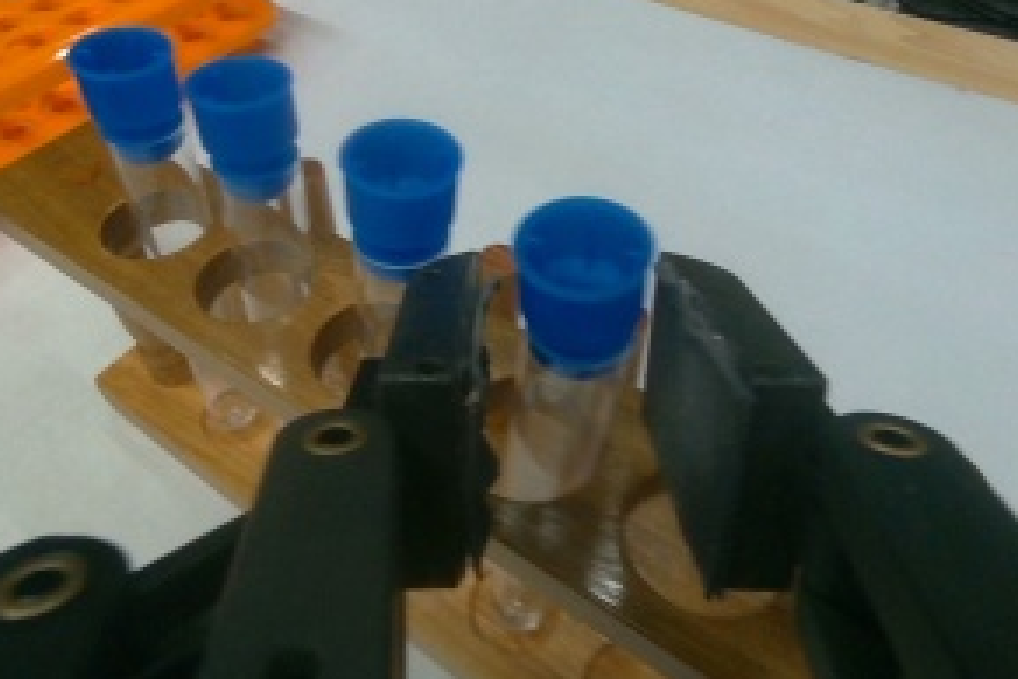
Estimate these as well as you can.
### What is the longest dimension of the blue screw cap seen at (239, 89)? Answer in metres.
0.022

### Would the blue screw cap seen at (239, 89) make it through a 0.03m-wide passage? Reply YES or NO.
YES

